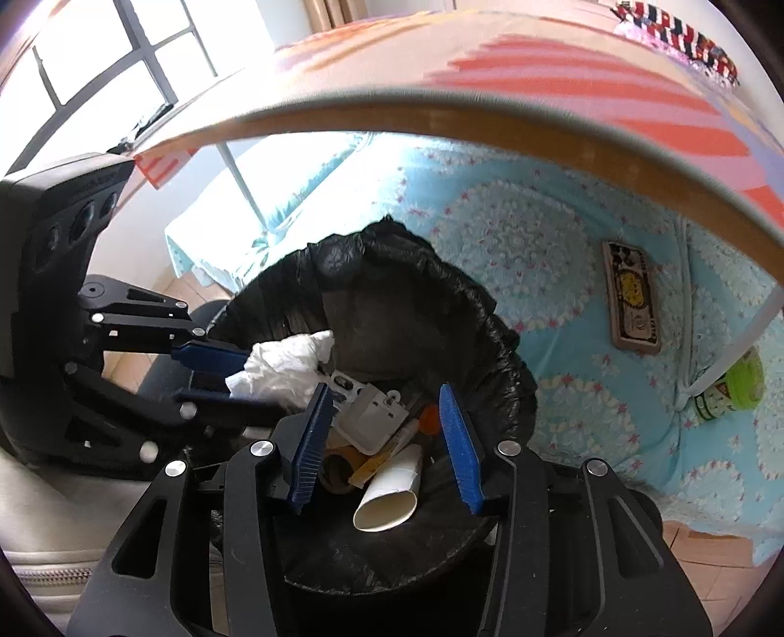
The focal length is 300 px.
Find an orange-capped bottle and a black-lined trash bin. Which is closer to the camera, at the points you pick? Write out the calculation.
Orange-capped bottle: at (422, 424), depth: about 28.0 cm
Black-lined trash bin: at (441, 294), depth: about 17.8 cm
Comparison: 17.8 < 28.0
Closer to the camera: black-lined trash bin
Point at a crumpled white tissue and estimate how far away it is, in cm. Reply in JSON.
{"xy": [284, 365], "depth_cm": 13.4}
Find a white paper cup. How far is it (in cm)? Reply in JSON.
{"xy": [392, 495], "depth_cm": 19.9}
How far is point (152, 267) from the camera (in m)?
1.118
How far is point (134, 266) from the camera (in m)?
1.033
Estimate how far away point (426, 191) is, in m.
0.426
